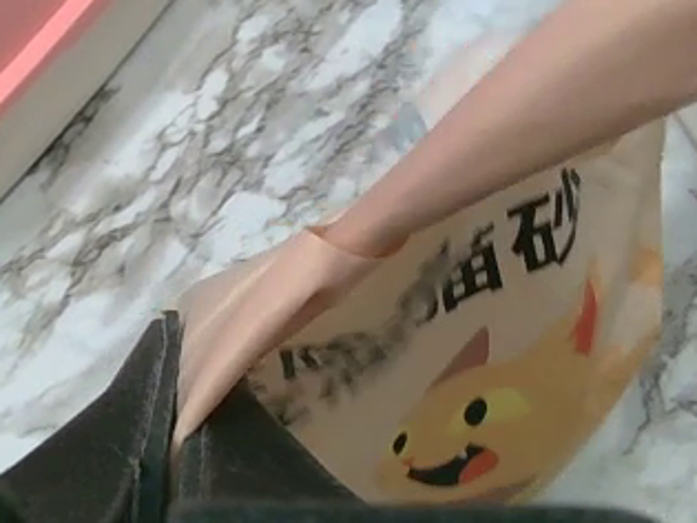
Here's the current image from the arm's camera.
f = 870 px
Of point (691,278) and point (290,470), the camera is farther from point (691,278).
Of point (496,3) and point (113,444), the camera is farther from point (496,3).
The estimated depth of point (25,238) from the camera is 0.441 metres.
